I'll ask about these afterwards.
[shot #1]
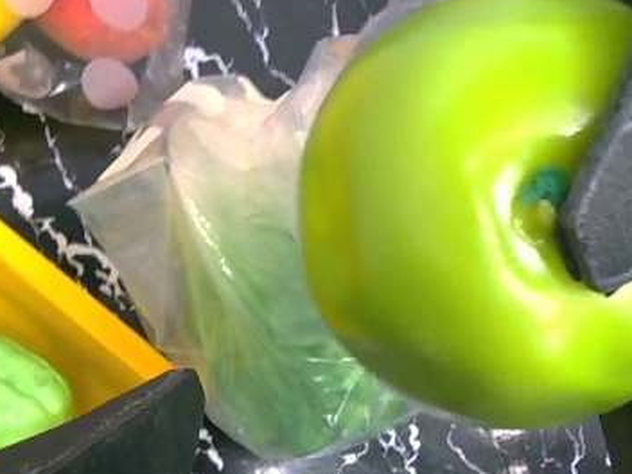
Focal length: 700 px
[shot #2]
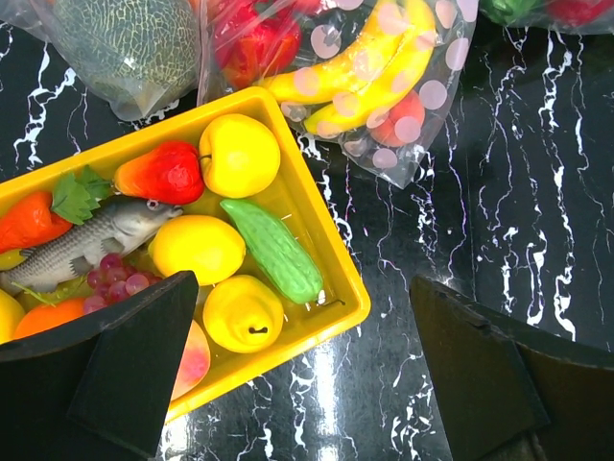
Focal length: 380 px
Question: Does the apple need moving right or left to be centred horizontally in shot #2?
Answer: right

